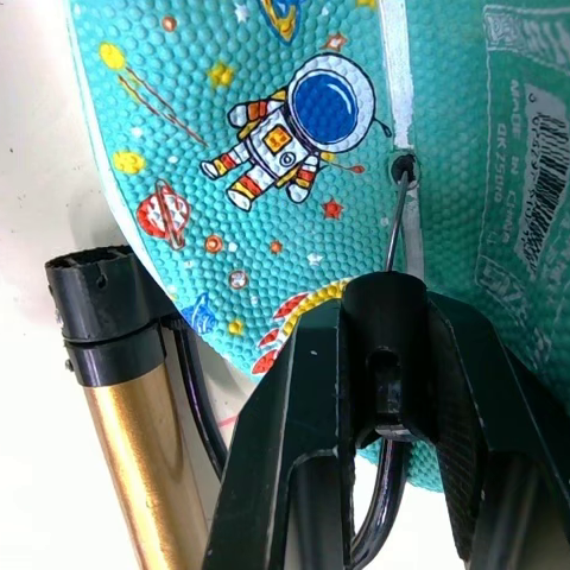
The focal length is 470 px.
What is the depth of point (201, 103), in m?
0.094
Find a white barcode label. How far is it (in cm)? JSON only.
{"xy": [548, 139], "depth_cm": 7.3}
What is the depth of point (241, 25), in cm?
8.8
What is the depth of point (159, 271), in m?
0.106
